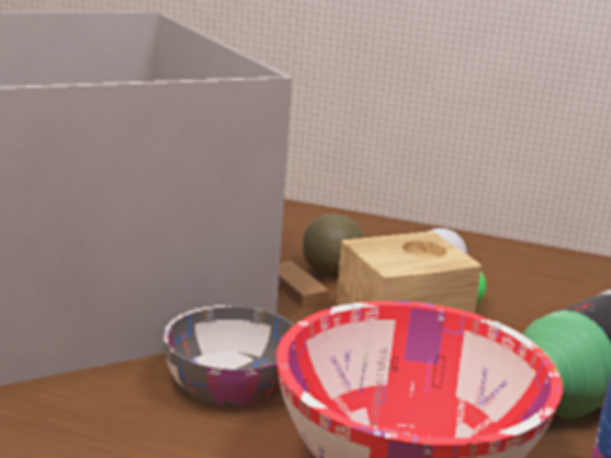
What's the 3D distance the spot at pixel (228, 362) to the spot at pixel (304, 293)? 4.1 in
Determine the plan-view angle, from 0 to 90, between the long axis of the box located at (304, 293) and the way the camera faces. 31 deg
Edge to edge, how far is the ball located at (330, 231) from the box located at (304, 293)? 0.3 in
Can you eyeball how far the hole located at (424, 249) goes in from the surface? 0.3 in
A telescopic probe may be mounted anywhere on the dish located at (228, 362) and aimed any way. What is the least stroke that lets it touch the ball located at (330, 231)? 4.7 in
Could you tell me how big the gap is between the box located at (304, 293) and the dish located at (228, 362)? 3.1 in
